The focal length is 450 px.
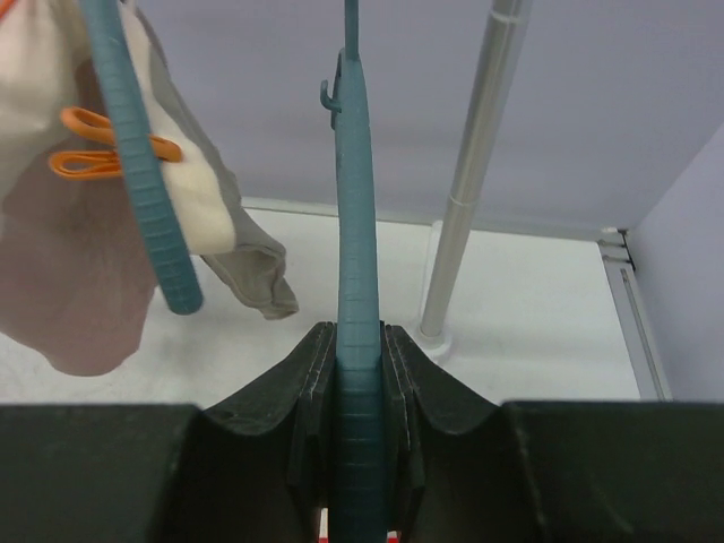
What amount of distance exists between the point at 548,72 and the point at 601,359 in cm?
34.4

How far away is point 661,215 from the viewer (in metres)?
0.618

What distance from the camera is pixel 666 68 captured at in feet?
1.532

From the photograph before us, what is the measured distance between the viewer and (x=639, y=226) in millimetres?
663

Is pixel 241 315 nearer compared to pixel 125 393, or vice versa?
pixel 125 393

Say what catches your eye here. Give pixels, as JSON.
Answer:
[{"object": "empty teal hanger", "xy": [356, 204]}]

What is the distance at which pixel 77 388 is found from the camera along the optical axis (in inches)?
19.46

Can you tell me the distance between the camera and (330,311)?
0.567 m

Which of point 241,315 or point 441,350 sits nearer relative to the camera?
point 441,350

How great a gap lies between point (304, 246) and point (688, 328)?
19.86 inches

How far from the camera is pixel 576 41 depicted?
0.453m

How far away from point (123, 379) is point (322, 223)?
32.5 cm

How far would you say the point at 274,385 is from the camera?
8.9 cm

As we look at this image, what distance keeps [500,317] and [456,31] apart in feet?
1.112

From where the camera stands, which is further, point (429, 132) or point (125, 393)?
point (429, 132)

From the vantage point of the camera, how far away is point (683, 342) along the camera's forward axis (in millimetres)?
554

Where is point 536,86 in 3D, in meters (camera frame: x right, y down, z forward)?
(0.200, -0.208, 0.500)

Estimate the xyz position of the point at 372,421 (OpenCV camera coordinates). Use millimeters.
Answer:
(3, 34, 99)
